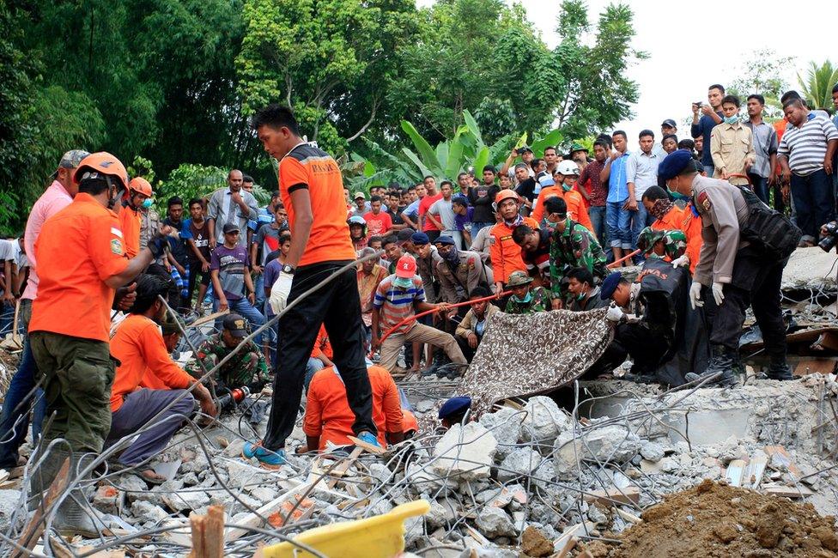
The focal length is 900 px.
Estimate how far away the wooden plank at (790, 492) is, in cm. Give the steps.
Endpoints: (761, 489), (812, 494)
Real span ~ 30.0 cm
Span in pixels = sqrt((812 - 761)**2 + (494 - 489)**2) = 51 px
Distance from the camera = focal length * real span / span in pixels = 900 * 30.0 / 51 = 529.4 cm
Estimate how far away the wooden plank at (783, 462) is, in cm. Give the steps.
Endpoints: (766, 445), (799, 479)
Real span ~ 29.1 cm
Span in pixels = sqrt((799 - 766)**2 + (479 - 445)**2) = 47 px
Distance from the camera = focal length * real span / span in pixels = 900 * 29.1 / 47 = 557.2 cm
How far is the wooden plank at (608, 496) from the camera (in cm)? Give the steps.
Endpoints: (584, 498), (640, 495)
Real span ~ 31.4 cm
Span in pixels = sqrt((640 - 584)**2 + (498 - 495)**2) = 56 px
Distance from the camera = focal length * real span / span in pixels = 900 * 31.4 / 56 = 504.6 cm
